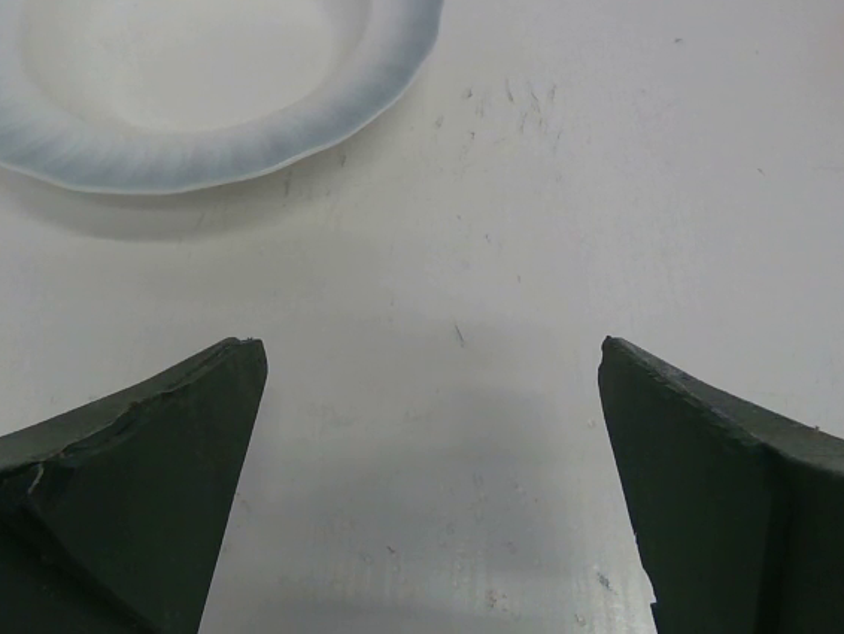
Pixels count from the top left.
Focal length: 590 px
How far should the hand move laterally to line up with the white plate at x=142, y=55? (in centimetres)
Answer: Left by 13.1 cm.
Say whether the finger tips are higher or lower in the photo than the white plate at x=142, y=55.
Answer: Lower.
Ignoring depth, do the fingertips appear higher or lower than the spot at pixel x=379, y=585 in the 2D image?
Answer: Higher.
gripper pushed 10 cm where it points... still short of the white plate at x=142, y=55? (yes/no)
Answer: Yes.
